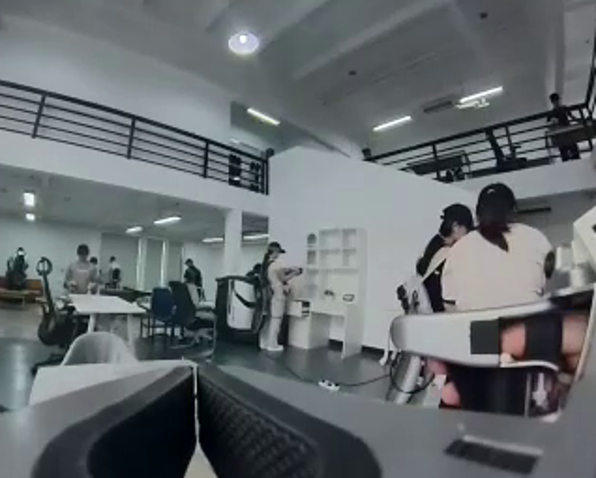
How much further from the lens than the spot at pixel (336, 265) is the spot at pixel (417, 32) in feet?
2.4

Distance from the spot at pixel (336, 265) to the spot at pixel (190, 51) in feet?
15.3

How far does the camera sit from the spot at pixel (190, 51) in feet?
14.7

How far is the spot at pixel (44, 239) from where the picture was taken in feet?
15.4

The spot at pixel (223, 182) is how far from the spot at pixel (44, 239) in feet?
14.9

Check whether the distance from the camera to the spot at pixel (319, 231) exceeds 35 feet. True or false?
False.

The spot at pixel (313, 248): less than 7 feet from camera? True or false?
False.

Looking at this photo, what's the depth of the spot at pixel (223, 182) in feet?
15.7

